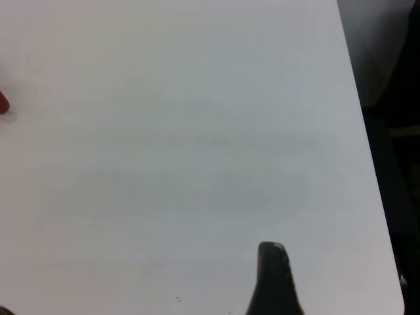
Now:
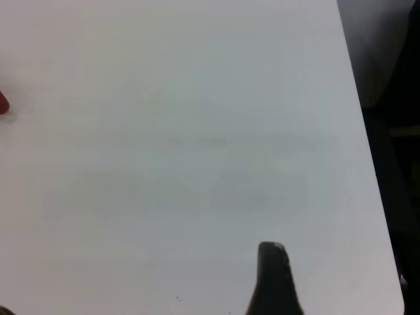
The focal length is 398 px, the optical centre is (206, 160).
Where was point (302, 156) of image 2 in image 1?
[302, 156]
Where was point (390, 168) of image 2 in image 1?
[390, 168]
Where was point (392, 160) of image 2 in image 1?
[392, 160]
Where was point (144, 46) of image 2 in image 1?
[144, 46]
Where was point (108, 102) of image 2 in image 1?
[108, 101]
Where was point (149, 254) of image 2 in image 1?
[148, 254]
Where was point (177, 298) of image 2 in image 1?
[176, 297]
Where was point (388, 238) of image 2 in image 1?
[388, 238]
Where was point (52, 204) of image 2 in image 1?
[52, 204]
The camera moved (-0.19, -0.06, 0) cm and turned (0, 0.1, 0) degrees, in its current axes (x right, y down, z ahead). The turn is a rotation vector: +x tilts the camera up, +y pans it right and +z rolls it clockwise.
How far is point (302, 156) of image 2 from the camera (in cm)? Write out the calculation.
Match in image 1: (302, 156)
Lens distortion: small
With the camera's turn undone = (302, 156) rotated by (0, -0.1, 0) degrees = (301, 156)
Parallax in x = 301 - 302 = -1 px, too small to triangulate
Depth ~ 54.4 cm
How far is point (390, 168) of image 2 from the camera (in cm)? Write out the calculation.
Match in image 1: (390, 168)
Lens distortion: small
With the camera's turn undone = (390, 168) rotated by (0, -0.1, 0) degrees = (389, 168)
Parallax in x = 389 - 390 = -1 px, too small to triangulate
Depth ~ 76.2 cm
